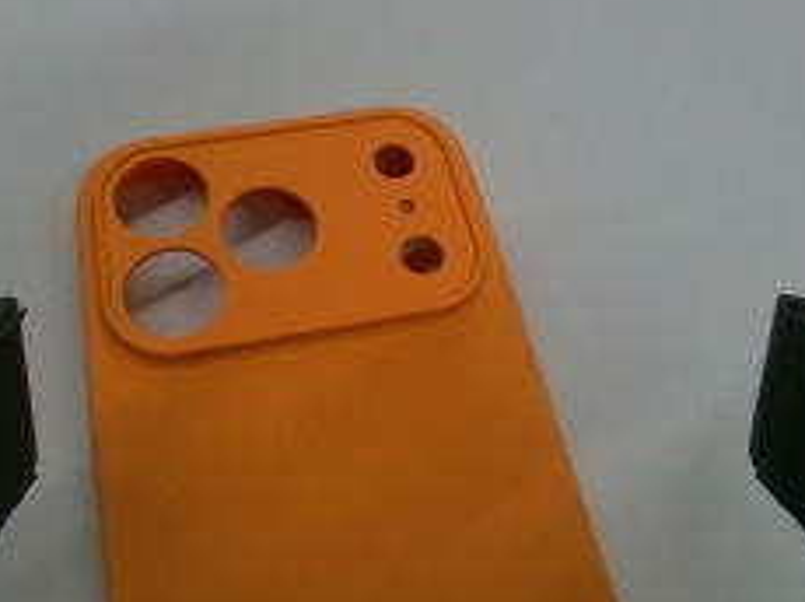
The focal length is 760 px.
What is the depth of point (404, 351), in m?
0.130
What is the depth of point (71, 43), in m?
0.170
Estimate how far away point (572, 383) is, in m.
0.141
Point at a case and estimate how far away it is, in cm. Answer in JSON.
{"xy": [341, 474], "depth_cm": 12.1}
